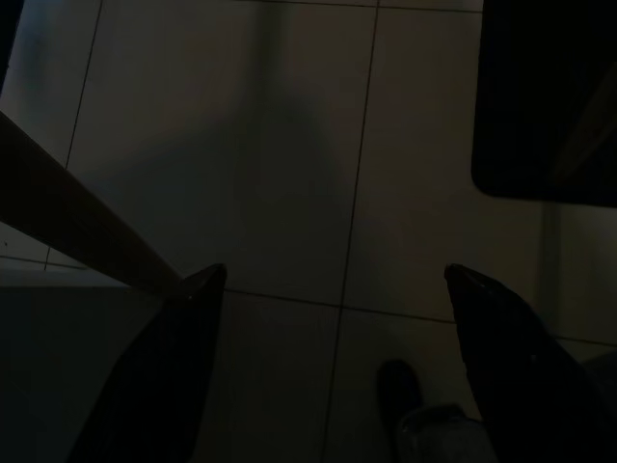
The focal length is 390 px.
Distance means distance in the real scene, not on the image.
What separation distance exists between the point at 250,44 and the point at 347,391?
666 mm

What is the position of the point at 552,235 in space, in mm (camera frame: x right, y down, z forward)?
(403, 5, 631)

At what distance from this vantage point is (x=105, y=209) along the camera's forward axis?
10.20 inches

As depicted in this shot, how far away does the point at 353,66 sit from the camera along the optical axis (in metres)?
0.71

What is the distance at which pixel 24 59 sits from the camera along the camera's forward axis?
0.82 m

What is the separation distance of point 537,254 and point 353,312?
318 millimetres

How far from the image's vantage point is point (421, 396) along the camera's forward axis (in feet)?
2.04

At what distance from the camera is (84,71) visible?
2.648 ft

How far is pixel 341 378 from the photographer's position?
0.64 meters

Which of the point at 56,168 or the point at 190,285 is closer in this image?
the point at 190,285

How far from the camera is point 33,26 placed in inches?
32.62

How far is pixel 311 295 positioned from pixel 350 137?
0.29 metres

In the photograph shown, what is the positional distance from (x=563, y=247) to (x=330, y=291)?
1.282 ft

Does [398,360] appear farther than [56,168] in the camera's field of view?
Yes

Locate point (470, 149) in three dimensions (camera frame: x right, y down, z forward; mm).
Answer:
(281, -143, 665)

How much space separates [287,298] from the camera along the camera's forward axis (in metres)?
0.67

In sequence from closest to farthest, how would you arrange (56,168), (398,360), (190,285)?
(190,285), (56,168), (398,360)

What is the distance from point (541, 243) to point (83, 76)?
0.94m

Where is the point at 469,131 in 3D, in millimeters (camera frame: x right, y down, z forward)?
(282, -176, 671)

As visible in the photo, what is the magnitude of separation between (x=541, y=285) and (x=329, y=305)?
348 millimetres

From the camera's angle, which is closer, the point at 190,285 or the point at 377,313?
the point at 190,285

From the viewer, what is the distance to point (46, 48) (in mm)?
820

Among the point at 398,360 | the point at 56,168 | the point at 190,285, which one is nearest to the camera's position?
the point at 190,285
